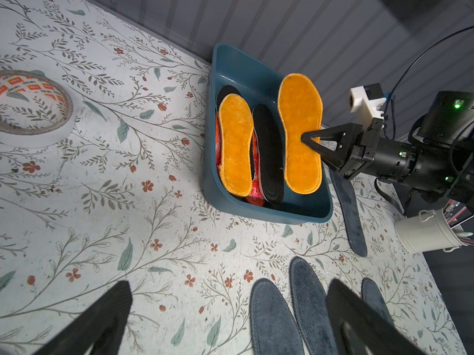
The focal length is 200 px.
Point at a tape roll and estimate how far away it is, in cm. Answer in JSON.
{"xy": [21, 106], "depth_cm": 25.0}
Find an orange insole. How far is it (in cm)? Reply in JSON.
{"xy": [300, 104], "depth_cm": 37.2}
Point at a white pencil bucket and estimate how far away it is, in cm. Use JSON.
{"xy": [424, 232], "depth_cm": 52.7}
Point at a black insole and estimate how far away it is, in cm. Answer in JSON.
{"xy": [270, 148], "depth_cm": 41.1}
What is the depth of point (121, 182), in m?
0.27
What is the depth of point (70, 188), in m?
0.24
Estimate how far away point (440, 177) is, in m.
0.26
